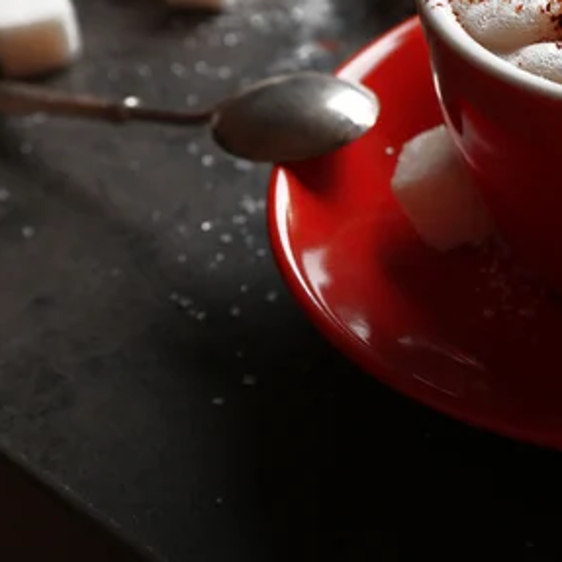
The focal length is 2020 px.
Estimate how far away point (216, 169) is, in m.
0.427
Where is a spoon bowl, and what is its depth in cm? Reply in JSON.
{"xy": [294, 118], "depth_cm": 38.3}
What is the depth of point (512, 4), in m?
0.339
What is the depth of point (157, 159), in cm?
43.2
